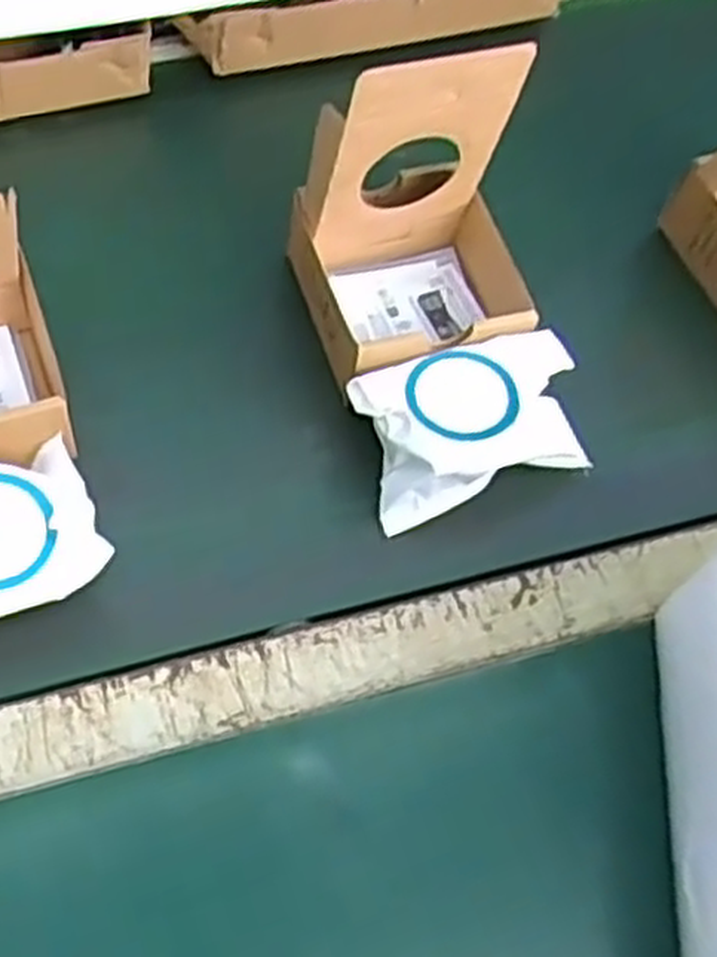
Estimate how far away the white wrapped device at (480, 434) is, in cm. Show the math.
Opposite edges: (355, 412), (566, 348)
Actual size ≈ 11.0 cm
Apparent size = sqrt((566 - 355)^2 + (412 - 348)^2) = 220 px
Focal length ≈ 1010 px
Depth = focal length * actual size / apparent size = 1010 * 11.0 / 220 = 50.5 cm
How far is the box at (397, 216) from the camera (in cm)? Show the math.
Opposite edges: (533, 42), (342, 392)
Actual size ≈ 19.8 cm
Apparent size = sqrt((533 - 342)^2 + (392 - 42)^2) = 399 px
Depth = focal length * actual size / apparent size = 1010 * 19.8 / 399 = 50.1 cm
